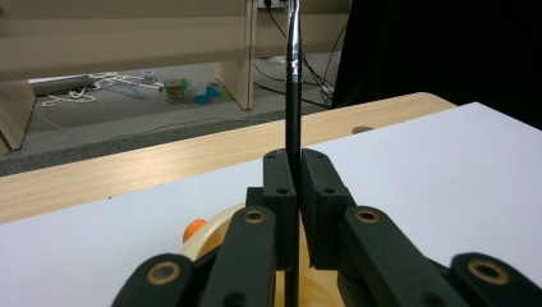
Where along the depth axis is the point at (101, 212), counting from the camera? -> The z-distance from the camera to the point at (101, 212) is 10 in.
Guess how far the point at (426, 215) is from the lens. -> The distance between the camera and the point at (426, 215) comes out to 11 in.
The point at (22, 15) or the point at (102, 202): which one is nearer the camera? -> Looking at the point at (22, 15) and the point at (102, 202), what sits nearer the lens is the point at (102, 202).
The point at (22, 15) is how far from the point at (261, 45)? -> A straight line from the point at (261, 45) to the point at (22, 15) would be 41 in long.
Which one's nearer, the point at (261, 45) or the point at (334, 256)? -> Comparing the point at (261, 45) with the point at (334, 256), the nearer to the camera is the point at (334, 256).
